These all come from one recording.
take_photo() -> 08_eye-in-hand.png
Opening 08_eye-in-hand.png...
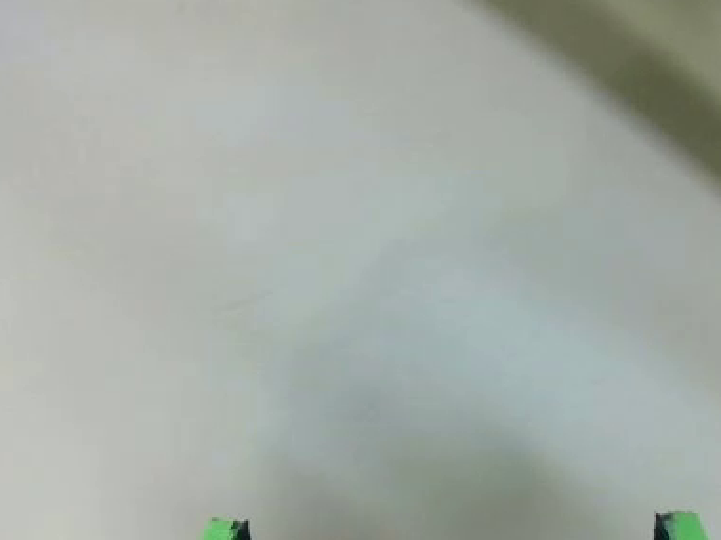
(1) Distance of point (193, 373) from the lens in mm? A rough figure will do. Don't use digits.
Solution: two hundred fifty-seven millimetres
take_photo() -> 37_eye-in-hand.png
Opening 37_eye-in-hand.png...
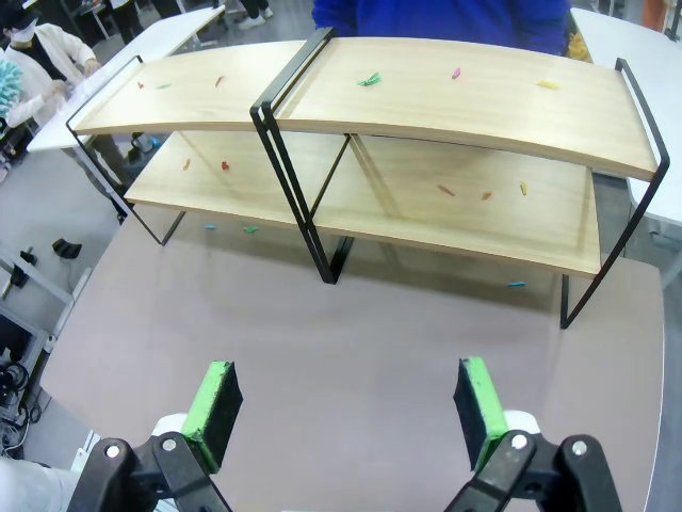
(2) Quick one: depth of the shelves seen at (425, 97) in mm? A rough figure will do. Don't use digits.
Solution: three hundred fifty-five millimetres
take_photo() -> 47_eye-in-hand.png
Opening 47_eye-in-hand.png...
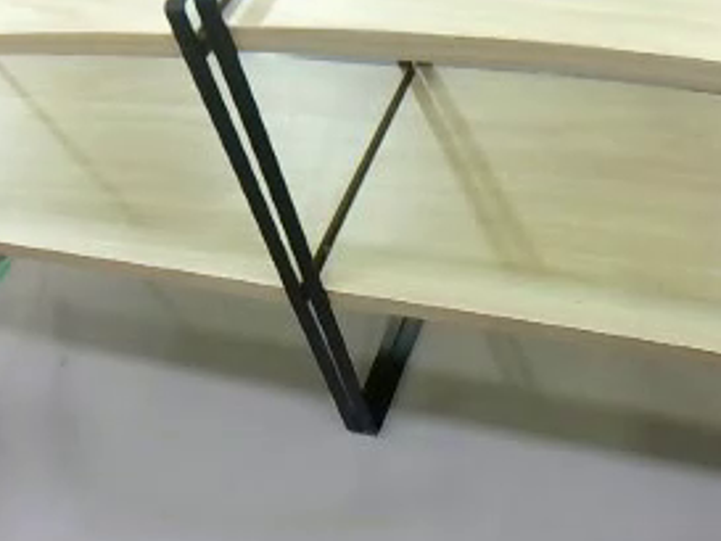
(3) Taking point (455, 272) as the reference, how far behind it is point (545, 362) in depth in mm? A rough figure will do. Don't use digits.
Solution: one hundred forty millimetres
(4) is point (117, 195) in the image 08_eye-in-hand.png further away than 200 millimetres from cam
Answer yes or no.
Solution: yes
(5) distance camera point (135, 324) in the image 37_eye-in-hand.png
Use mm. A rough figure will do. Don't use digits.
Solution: six hundred ninety-six millimetres
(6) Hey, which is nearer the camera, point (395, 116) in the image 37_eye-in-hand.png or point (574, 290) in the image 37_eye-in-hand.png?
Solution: point (395, 116) in the image 37_eye-in-hand.png
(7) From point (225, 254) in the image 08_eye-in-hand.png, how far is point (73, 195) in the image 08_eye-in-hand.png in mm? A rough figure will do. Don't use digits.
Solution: seventy-three millimetres
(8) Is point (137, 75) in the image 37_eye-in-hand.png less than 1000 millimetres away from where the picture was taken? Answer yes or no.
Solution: yes
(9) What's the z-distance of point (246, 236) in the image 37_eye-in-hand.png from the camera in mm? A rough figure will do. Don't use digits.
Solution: seven hundred fifty-nine millimetres
